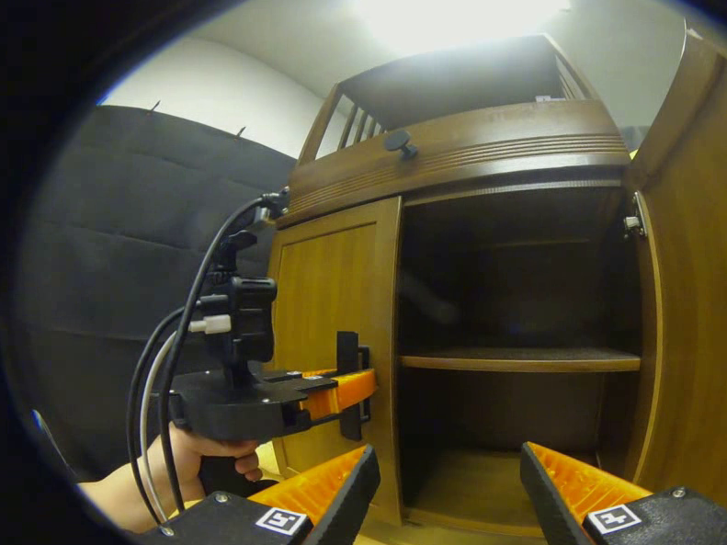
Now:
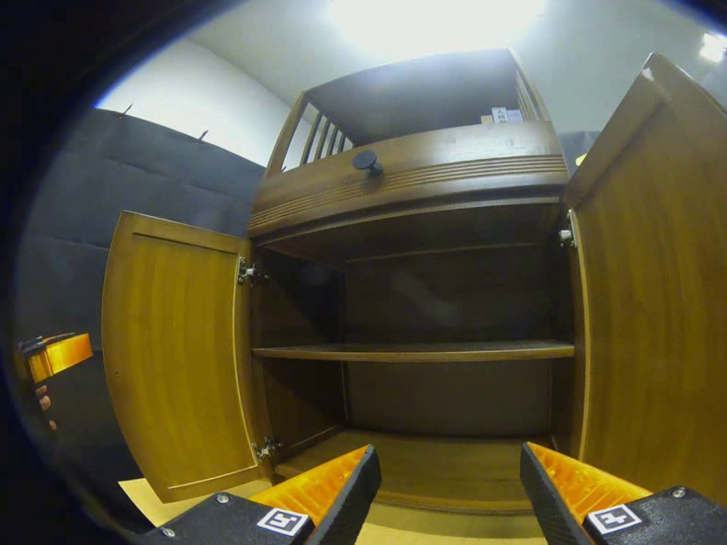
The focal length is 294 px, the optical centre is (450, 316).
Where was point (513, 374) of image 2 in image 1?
[561, 384]
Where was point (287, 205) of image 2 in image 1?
[319, 192]
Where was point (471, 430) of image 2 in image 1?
[510, 443]
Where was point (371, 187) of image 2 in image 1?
[406, 170]
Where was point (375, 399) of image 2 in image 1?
[410, 404]
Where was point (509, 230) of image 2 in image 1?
[563, 220]
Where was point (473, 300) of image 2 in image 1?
[522, 300]
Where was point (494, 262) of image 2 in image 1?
[546, 259]
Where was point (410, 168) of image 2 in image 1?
[448, 149]
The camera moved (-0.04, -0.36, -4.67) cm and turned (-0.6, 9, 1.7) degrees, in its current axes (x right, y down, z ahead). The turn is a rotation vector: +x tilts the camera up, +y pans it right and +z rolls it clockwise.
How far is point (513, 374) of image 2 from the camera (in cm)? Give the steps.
In image 1: (561, 384)
Lens distortion: too large to triangulate
Estimated depth ≈ 53.9 cm
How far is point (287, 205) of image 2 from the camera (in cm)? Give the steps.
In image 1: (319, 192)
Lens distortion: too large to triangulate
Estimated depth ≈ 32.8 cm
